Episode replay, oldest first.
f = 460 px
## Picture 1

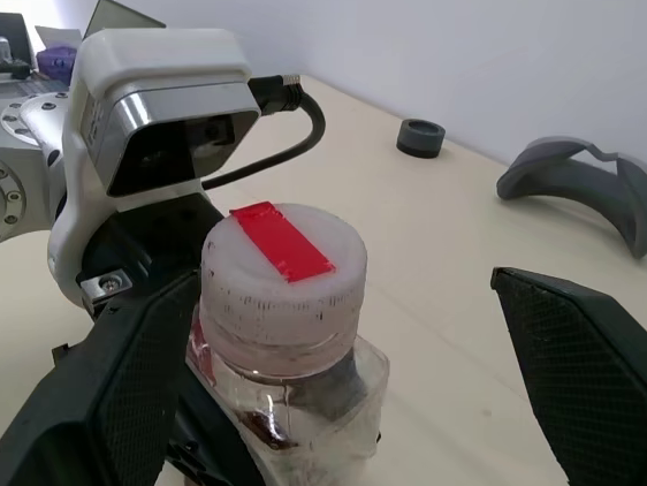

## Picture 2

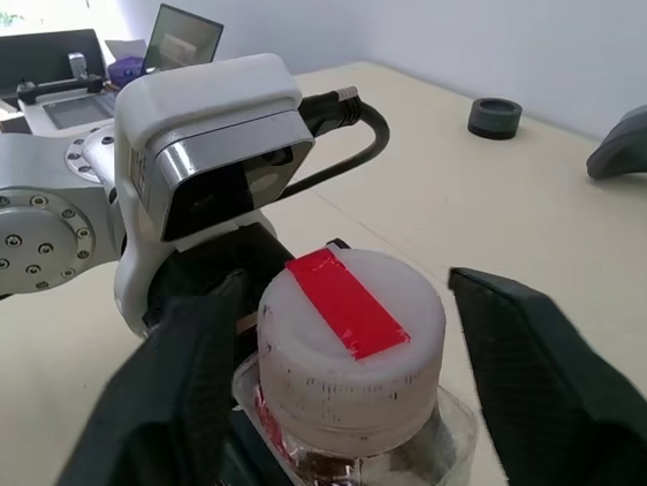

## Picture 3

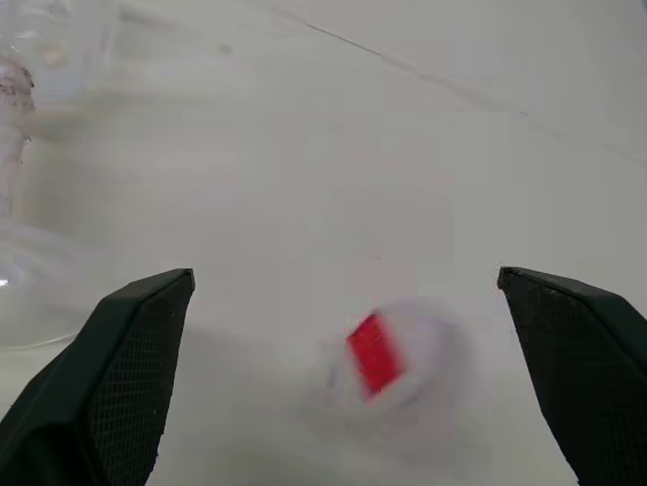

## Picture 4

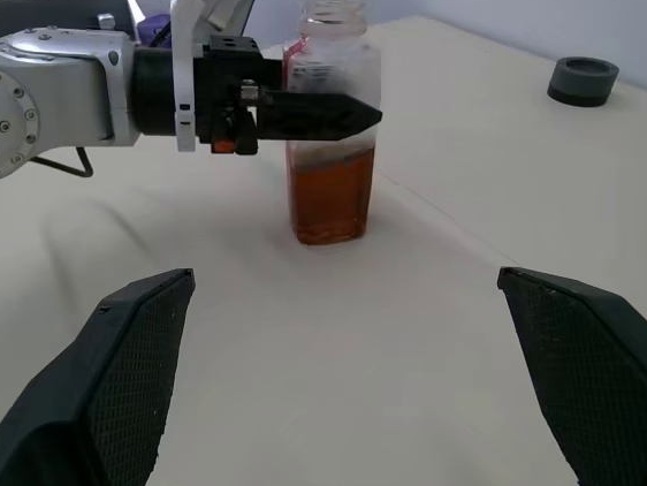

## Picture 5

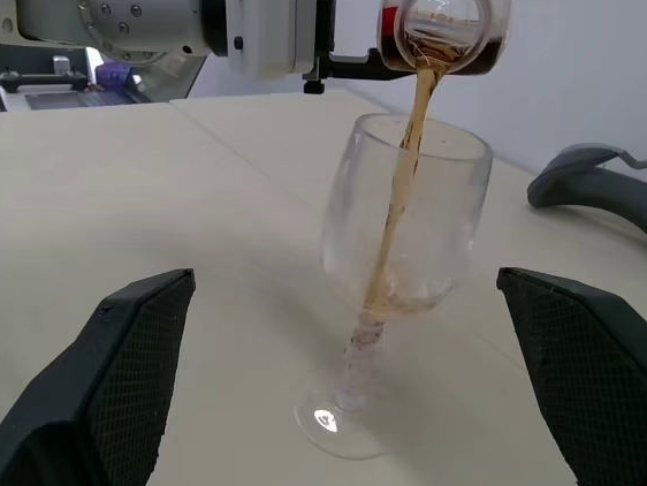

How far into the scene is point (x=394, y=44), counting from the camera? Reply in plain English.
Depth: 18.2 cm.
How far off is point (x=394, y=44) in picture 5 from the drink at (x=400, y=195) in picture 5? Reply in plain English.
About 6.3 cm.
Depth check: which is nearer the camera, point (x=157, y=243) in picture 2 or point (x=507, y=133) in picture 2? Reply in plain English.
Pretty sure it's point (x=157, y=243) in picture 2.
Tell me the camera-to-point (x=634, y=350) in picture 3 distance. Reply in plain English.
The camera is 6.6 cm from point (x=634, y=350) in picture 3.
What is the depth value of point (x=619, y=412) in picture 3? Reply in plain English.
Around 6.7 cm.
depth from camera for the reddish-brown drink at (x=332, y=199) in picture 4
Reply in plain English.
30.4 cm, roughly.
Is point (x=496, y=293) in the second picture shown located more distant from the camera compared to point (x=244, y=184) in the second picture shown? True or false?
False.
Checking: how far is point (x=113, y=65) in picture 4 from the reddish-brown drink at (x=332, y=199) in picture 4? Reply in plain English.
My estimate is 15.2 cm.
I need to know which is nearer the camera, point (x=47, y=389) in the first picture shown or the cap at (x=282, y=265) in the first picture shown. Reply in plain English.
Point (x=47, y=389) in the first picture shown, I think.
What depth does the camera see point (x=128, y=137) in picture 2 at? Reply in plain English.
Its depth is about 10.3 cm.
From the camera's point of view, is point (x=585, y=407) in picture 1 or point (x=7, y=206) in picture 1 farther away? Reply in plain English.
Point (x=7, y=206) in picture 1, by depth.
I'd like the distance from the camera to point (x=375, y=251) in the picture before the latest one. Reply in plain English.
31.9 cm.
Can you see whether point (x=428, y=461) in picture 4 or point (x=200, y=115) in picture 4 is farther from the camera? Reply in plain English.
Point (x=200, y=115) in picture 4 sits farther back.
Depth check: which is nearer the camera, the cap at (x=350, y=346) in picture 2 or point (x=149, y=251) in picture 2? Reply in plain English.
That would be the cap at (x=350, y=346) in picture 2.
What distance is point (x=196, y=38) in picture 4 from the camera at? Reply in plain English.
Point (x=196, y=38) in picture 4 sits about 25.0 cm away.
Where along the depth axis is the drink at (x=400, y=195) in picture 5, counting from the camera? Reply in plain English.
Around 17.2 cm.
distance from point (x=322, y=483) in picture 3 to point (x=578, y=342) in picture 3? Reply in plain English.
8.9 cm or so.
